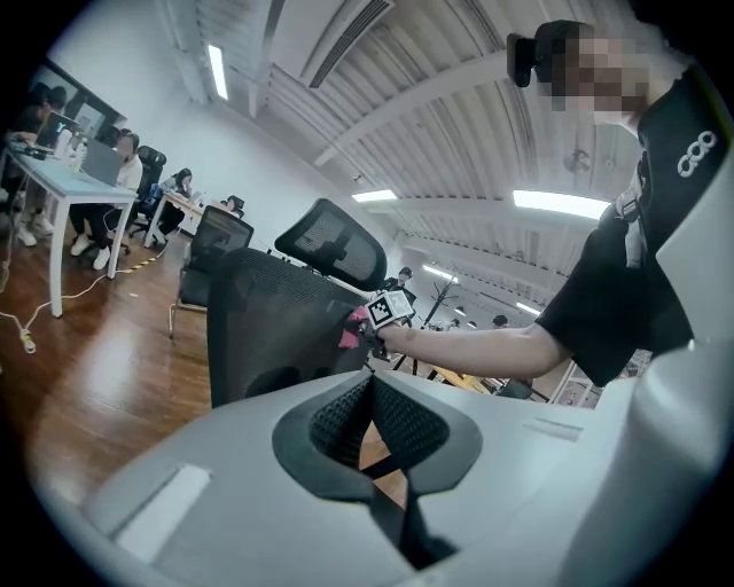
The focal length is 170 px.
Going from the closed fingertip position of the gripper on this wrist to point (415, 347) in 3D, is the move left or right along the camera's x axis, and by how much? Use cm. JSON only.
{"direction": "right", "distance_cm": 8.6}

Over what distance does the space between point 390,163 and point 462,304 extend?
14.996ft

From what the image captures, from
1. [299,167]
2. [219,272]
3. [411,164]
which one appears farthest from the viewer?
[299,167]

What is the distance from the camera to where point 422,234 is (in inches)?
176.13

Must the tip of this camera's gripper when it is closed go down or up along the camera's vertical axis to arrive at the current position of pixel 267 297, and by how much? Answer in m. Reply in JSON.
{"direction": "up", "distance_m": 0.036}

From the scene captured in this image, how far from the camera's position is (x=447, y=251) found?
13.126 ft

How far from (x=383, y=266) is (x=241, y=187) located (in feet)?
12.28

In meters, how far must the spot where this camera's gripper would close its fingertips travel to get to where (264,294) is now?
0.32

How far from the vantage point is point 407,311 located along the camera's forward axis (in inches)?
15.98

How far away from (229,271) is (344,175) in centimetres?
415.4

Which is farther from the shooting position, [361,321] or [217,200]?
[217,200]

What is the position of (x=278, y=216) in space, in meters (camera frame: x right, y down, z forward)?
(-1.882, -1.515, 3.171)

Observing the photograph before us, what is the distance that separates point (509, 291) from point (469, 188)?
3.37 meters

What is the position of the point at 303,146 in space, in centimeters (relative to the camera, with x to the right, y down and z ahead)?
(-139.2, -302.4, 289.5)

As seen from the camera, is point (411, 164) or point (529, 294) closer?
point (411, 164)

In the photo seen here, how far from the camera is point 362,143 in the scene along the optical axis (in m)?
2.34

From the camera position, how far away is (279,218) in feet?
10.48

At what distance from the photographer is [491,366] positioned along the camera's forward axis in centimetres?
24.2

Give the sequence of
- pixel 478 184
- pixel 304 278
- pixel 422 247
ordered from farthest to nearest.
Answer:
1. pixel 422 247
2. pixel 478 184
3. pixel 304 278

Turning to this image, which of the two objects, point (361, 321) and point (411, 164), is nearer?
point (361, 321)

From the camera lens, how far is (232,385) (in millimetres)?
265

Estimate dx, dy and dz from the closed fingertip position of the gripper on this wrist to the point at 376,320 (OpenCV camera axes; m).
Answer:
(0.009, 0.019, 0.290)

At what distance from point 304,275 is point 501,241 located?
3.56 meters

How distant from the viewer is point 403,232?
5.08 metres

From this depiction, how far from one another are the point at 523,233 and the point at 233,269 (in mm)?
3339

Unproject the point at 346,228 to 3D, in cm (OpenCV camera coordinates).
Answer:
(-6.2, -16.7, 45.8)

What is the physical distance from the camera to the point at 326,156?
9.005 feet
